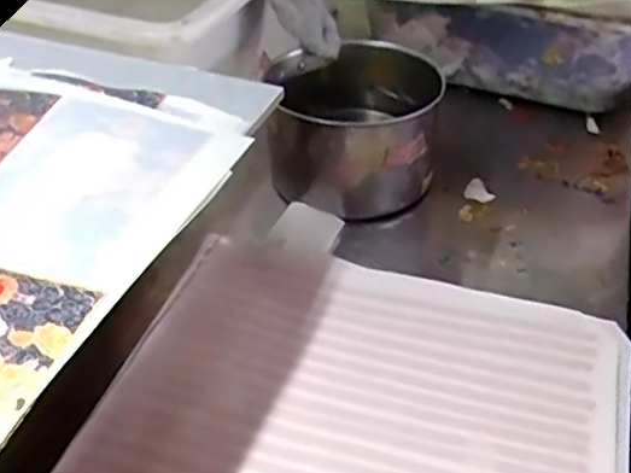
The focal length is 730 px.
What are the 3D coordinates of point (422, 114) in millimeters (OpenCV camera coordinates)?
(82, -93, 554)

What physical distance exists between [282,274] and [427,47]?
36.5cm

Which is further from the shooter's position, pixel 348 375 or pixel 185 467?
pixel 348 375

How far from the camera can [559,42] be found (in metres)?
0.707

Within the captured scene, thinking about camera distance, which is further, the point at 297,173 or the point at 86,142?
the point at 297,173

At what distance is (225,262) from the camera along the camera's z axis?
1.707ft

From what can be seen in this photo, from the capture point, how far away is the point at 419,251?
0.547 m

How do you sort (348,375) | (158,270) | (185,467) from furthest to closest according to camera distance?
(158,270)
(348,375)
(185,467)

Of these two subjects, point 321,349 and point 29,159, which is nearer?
point 29,159

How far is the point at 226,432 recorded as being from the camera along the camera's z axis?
406mm

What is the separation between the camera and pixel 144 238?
1.160 feet

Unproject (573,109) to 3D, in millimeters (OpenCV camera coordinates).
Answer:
(262, -129, 738)

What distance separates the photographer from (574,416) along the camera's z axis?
41.2 cm

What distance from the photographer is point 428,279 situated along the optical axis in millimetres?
506

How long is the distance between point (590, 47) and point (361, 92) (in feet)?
0.794

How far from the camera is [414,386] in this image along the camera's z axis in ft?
1.418

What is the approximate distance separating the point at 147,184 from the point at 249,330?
12.4 centimetres

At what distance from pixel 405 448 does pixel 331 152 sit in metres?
0.237

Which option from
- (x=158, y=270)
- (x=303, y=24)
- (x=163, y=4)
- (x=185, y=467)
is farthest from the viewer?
(x=163, y=4)

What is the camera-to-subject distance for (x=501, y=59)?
0.740 m

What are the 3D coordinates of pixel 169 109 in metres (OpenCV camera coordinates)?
(-0.089, -0.078, 0.444)

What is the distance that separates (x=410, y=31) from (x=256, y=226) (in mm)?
311

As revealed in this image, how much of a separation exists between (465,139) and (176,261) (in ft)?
0.980
